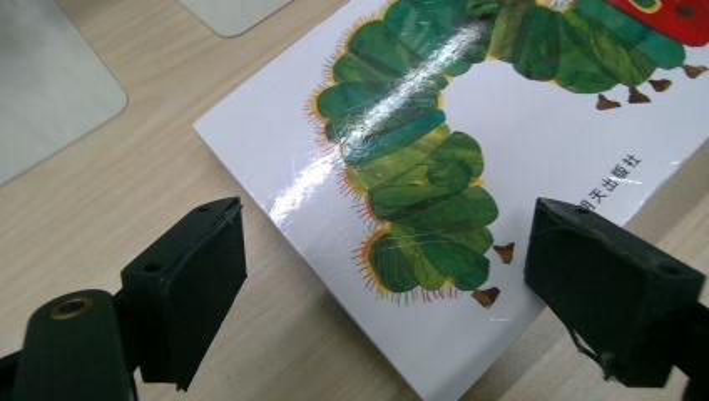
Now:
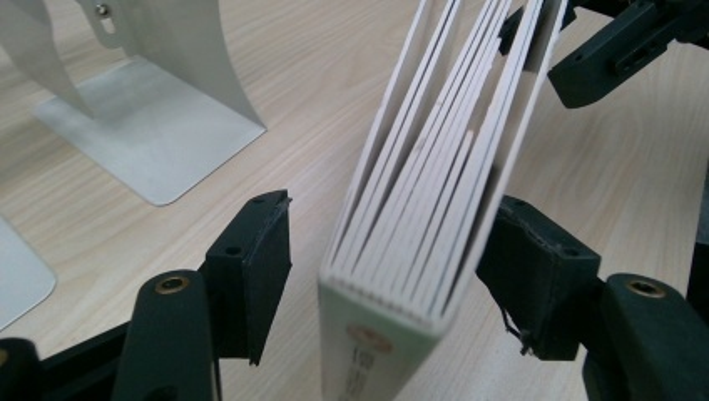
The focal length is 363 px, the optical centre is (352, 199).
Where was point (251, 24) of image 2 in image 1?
out of view
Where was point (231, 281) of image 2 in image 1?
on the gripper
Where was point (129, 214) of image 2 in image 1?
[196, 45]
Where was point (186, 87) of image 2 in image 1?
out of view
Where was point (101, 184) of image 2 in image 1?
[172, 15]
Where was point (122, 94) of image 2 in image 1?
out of view
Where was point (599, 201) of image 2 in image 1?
out of view
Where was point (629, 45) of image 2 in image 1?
moved
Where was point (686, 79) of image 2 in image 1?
out of view
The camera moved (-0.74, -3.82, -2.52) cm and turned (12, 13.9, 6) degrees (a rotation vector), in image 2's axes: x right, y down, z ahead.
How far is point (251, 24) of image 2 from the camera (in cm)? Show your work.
In image 1: out of view, so can't triangulate
Depth by eye ≈ 32.7 cm
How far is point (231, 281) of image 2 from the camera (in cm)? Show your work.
In image 1: it moves with the camera, so can't triangulate
Depth by eye ≈ 7.2 cm
